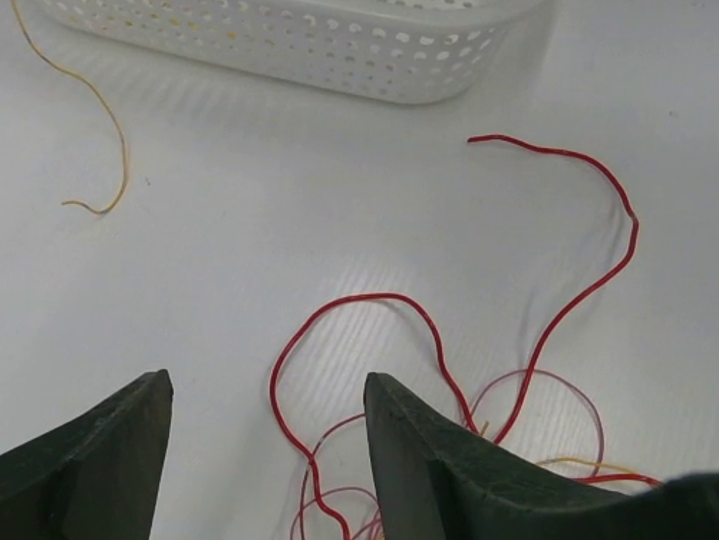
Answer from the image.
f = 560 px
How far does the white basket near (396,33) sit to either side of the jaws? 5.8 centimeters to the right
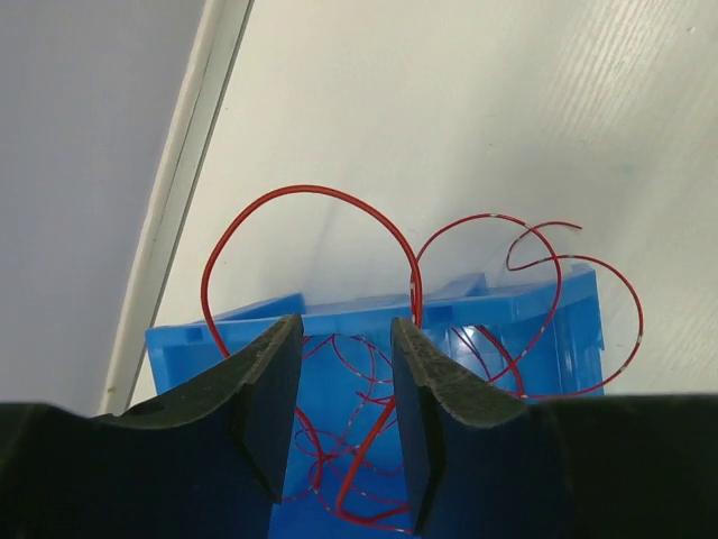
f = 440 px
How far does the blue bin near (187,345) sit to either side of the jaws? 9.6 centimeters to the left
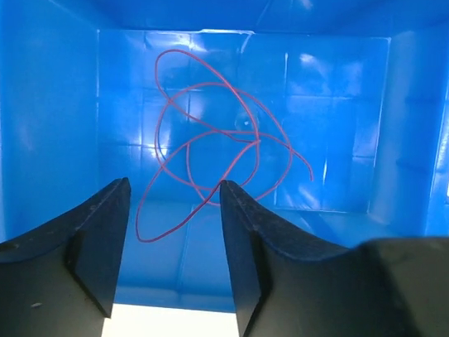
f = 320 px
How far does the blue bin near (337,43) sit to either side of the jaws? 10.9 centimeters to the right
